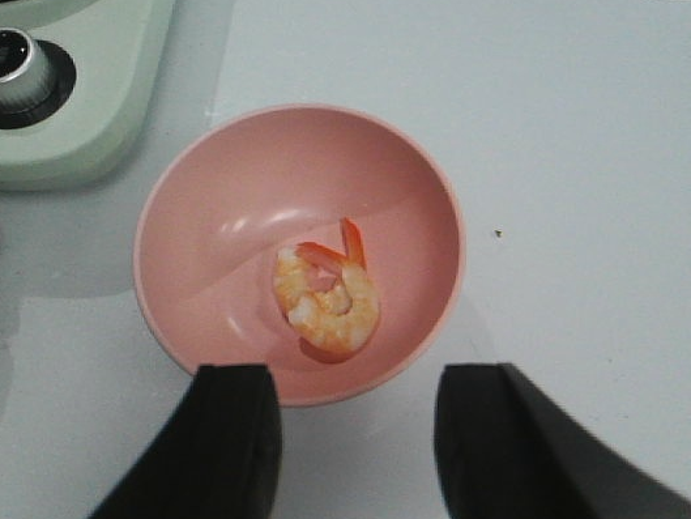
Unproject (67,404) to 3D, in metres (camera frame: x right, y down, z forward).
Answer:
(-0.127, 0.066, 0.298)

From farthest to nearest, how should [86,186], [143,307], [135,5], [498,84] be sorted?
[498,84] → [86,186] → [135,5] → [143,307]

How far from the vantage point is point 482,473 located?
0.082 metres

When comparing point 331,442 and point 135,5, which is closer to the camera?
point 331,442

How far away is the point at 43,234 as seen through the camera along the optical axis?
333 mm

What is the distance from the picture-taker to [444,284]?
270mm

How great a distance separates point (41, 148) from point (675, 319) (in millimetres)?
302

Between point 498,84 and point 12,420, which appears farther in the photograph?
point 498,84

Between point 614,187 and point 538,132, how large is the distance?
49 millimetres

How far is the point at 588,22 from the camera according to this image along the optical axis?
1.262ft

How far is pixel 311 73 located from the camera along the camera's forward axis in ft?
1.222

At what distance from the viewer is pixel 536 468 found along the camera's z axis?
0.083m

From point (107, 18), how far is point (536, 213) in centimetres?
23.6

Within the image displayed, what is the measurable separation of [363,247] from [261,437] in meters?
0.227

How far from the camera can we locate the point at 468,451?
0.086 meters

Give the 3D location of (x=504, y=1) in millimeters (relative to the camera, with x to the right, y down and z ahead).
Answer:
(98, -158, 393)

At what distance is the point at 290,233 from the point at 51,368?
0.421 feet

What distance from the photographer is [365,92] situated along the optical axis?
36.7 centimetres

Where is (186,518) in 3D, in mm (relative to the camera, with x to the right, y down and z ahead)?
(-18, 28, 72)

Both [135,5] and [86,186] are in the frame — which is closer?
[135,5]

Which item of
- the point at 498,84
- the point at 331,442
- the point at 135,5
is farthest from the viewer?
the point at 498,84

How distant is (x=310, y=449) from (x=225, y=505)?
0.221 m

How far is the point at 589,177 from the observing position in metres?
0.341
